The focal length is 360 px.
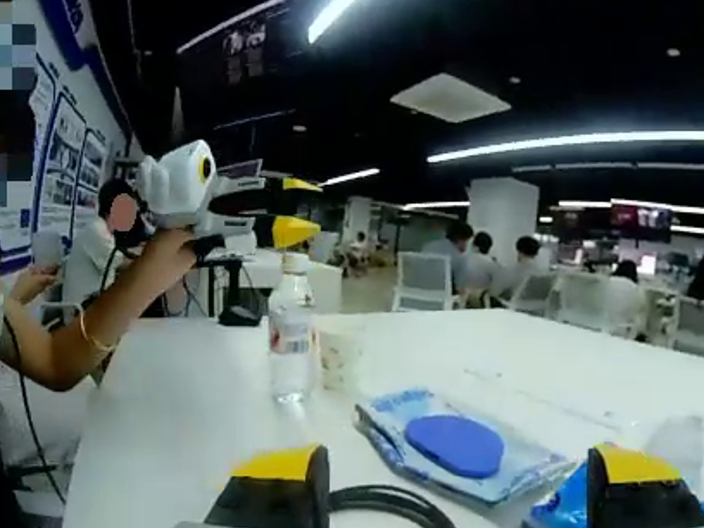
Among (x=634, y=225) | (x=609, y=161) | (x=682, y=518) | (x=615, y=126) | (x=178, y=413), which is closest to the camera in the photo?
(x=682, y=518)

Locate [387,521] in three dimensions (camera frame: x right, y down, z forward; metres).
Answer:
(0.015, 0.193, 0.227)

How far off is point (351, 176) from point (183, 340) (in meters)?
5.010

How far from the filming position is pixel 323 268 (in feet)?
7.731

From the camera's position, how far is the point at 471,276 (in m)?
3.118

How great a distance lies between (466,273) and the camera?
3125 mm

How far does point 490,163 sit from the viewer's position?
185.89 inches

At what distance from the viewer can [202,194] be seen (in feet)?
1.117

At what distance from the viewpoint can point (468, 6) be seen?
2112 millimetres

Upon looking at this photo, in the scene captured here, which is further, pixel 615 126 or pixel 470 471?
pixel 615 126

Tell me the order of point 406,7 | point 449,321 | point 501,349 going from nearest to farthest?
1. point 501,349
2. point 449,321
3. point 406,7

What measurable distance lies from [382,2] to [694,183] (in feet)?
14.725

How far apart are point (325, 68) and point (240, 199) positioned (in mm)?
3660

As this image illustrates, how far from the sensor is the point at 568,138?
346.2 cm

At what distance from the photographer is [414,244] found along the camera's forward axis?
5132 mm

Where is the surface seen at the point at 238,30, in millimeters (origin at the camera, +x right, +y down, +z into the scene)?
(-372, -665, 876)

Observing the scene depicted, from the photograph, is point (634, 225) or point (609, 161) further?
point (609, 161)

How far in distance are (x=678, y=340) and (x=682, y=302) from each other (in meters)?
0.298

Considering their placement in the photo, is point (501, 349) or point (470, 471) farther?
point (501, 349)

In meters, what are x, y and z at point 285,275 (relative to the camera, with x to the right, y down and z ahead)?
(-0.080, 0.012, 0.434)

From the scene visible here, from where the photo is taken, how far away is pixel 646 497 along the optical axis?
5.1 cm

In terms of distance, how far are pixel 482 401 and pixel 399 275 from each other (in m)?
2.654

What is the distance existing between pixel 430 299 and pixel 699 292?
2.219m
